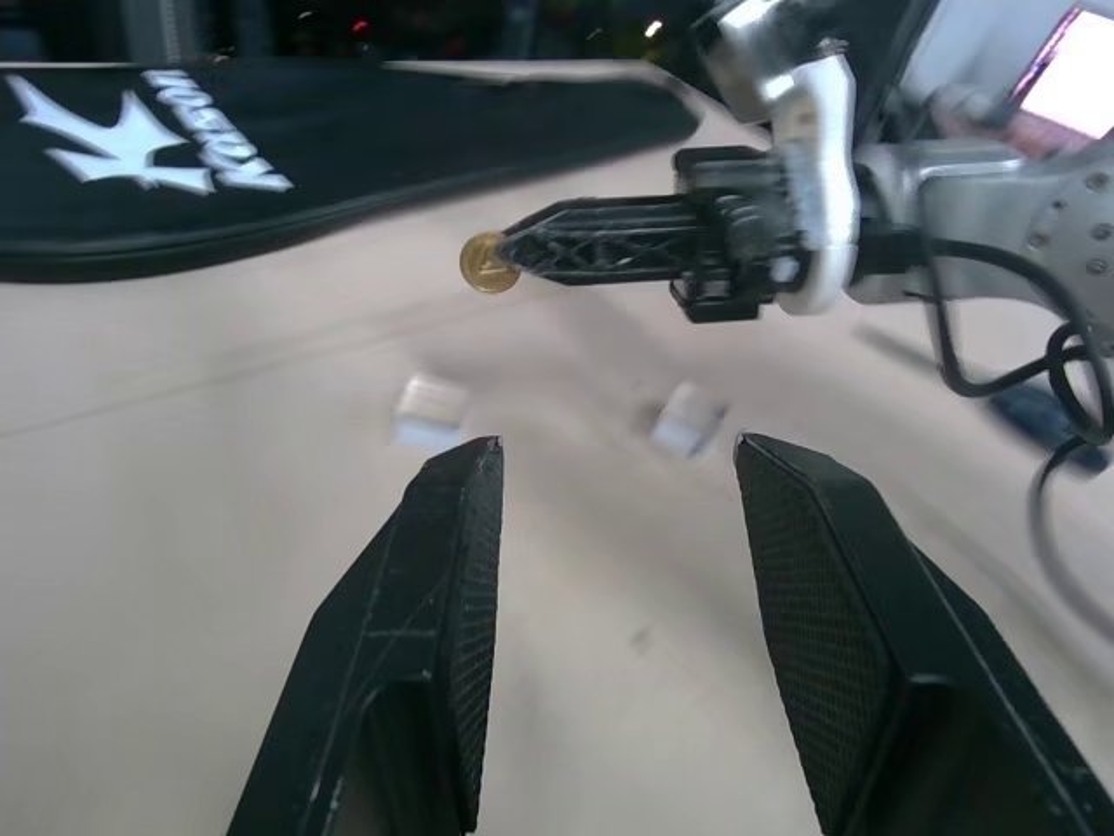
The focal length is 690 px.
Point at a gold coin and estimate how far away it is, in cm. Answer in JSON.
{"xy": [491, 263], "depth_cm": 26.4}
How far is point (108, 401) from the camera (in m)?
0.289
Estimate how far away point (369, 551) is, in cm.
7.1
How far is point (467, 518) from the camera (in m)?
0.074
